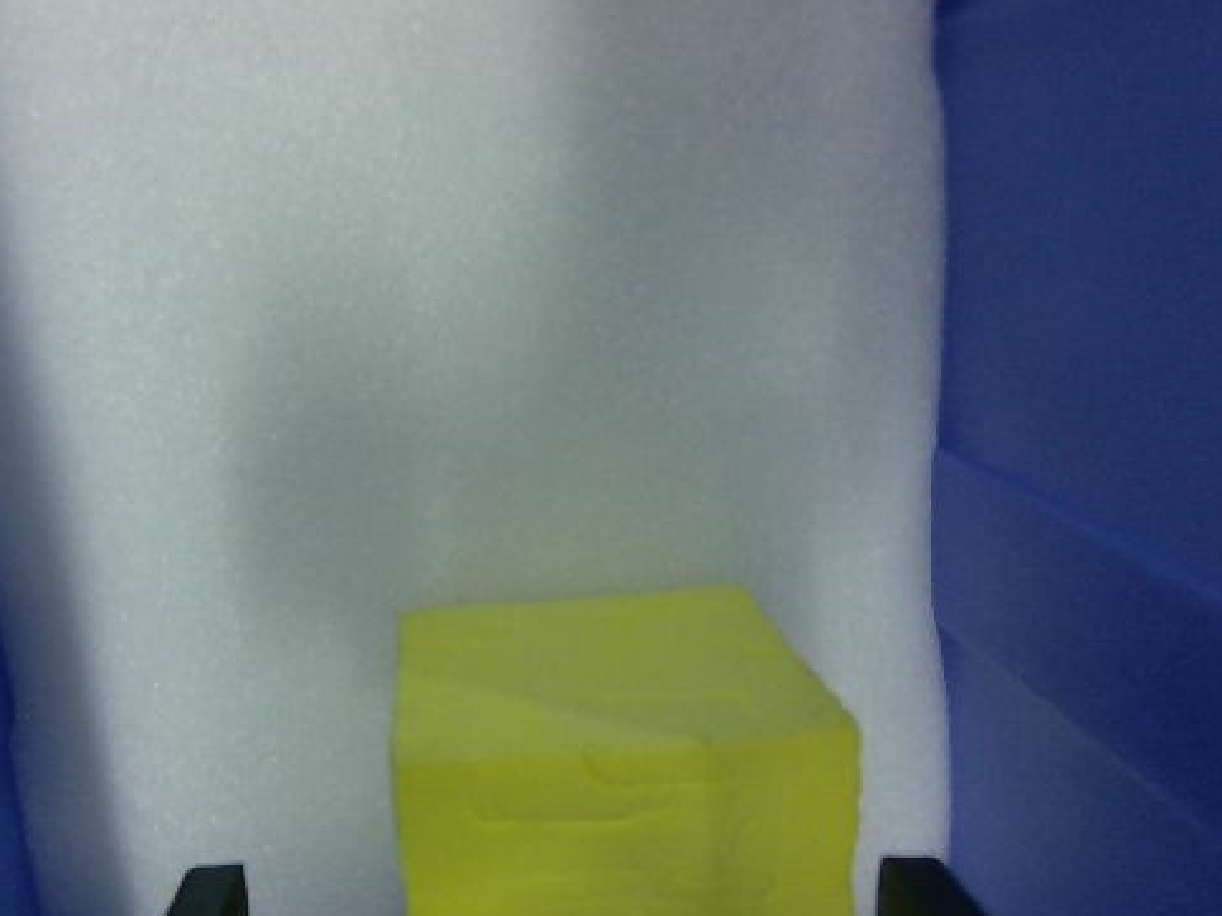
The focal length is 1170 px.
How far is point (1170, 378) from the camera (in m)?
0.147
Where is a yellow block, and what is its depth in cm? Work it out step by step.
Location: (628, 770)
Endpoints: (401, 838), (853, 838)
Size in pixels = 853 - 401 = 452 px
Physical size ≈ 6.0 cm
Depth = focal length · physical size / size in pixels = 1170 · 6.0 / 452 = 15.5 cm
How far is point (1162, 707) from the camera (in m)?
0.153
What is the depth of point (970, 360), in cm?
19.2
